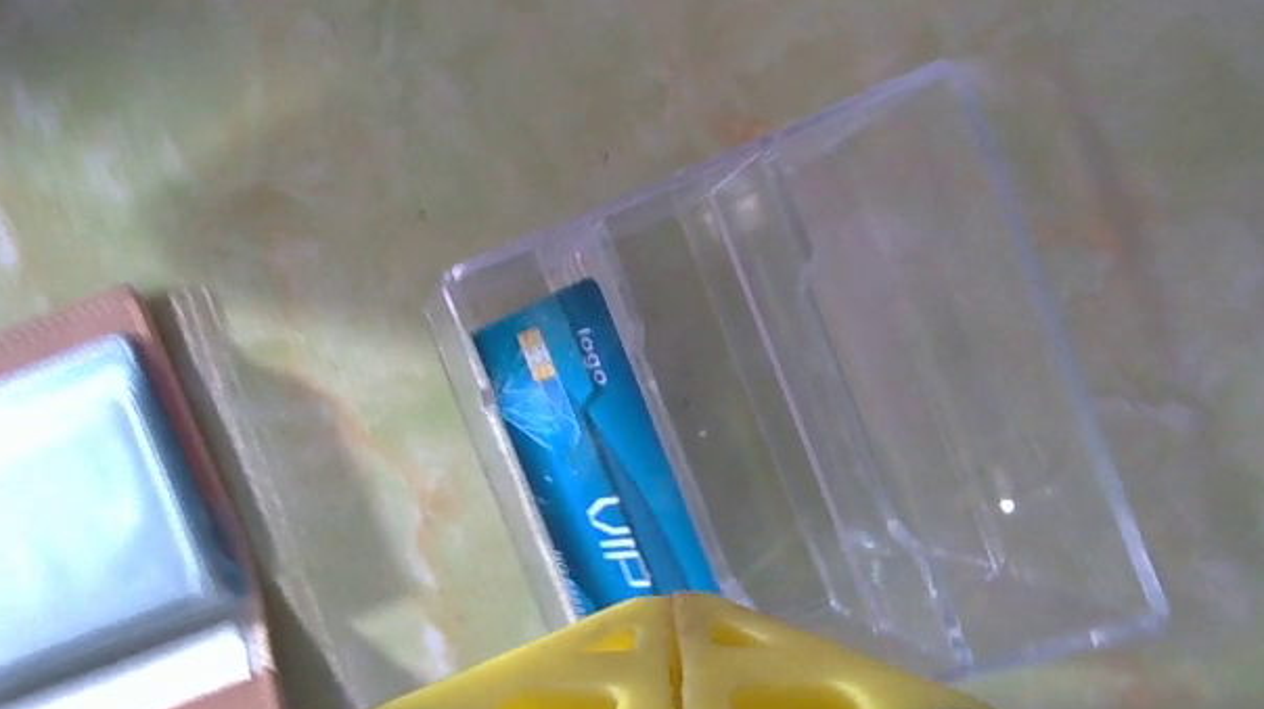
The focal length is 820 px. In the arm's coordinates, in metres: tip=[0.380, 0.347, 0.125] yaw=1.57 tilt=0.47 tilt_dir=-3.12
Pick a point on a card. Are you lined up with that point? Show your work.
Card: at (591, 450)
Going straight down, the gripper lands at: (676, 508)
Gap right in the image ≈ -0.017 m
Gap up in the image ≈ 0.012 m
Image right, in the arm's axes = (cos(yaw), sin(yaw)) = (cos(1.57), sin(1.57)) = (0.001, 1.000)
Image up, in the arm's axes = (-sin(yaw), cos(yaw)) = (-1.000, 0.001)
Move = gap right * image right + gap up * image up = -0.017 * (0.001, 1.000) + 0.012 * (-1.000, 0.001) = (-0.012, -0.017) m
Target = tip + move = (0.380, 0.347) + (-0.012, -0.017) = (0.368, 0.330) m
Length of the move = sqrt((-0.012)^2 + (-0.017)^2) = 0.021 m
Lined up (within 0.02 m)? 0.021 >= 0.02, so no
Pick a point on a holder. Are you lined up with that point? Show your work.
Holder: at (88, 523)
Going straight down, the gripper lands at: (676, 508)
Gap right in the image ≈ -0.139 m
Gap up in the image ≈ -0.006 m
Image right, in the arm's axes = (cos(yaw), sin(yaw)) = (cos(1.57), sin(1.57)) = (0.001, 1.000)
Image up, in the arm's axes = (-sin(yaw), cos(yaw)) = (-1.000, 0.001)
Move = gap right * image right + gap up * image up = -0.139 * (0.001, 1.000) + (-0.006) * (-1.000, 0.001) = (0.006, -0.139) m
Target = tip + move = (0.380, 0.347) + (0.006, -0.139) = (0.386, 0.208) m
Length of the move = sqrt(0.006^2 + (-0.139)^2) = 0.139 m
Lined up (within 0.02 m)? 0.139 >= 0.02, so no
